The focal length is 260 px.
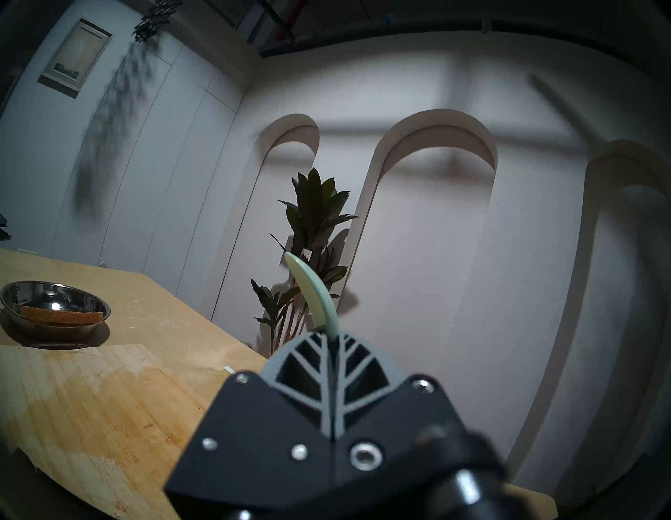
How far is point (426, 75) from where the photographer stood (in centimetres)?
167.3

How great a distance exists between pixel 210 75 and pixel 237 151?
2.584ft

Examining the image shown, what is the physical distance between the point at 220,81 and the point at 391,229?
2.258 metres

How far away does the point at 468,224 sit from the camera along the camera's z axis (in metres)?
1.563

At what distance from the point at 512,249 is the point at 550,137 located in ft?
2.369

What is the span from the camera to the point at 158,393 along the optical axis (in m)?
0.271

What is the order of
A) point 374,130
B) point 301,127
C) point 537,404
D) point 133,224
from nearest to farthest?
point 537,404, point 374,130, point 133,224, point 301,127

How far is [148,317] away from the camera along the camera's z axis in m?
0.511

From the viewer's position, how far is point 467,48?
1.559 m

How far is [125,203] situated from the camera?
1.934 meters

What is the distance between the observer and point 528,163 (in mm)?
1285

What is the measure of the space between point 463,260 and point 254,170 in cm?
205.3

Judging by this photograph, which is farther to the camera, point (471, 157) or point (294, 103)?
point (294, 103)

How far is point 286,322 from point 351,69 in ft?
7.000

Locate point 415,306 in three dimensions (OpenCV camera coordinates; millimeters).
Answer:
(536, 299, 1627)

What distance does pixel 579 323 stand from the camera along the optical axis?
3.851 feet

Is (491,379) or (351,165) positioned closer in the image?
(491,379)

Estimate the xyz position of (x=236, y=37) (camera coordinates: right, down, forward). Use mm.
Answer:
(-985, -2305, 2244)

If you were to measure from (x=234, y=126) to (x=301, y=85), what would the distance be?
2.772 ft

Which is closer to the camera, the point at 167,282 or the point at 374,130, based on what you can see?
the point at 374,130

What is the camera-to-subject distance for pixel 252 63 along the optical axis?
8.218 ft

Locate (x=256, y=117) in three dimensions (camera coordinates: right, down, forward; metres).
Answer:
(-0.759, -1.437, 2.431)

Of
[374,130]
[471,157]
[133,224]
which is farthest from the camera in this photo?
[133,224]
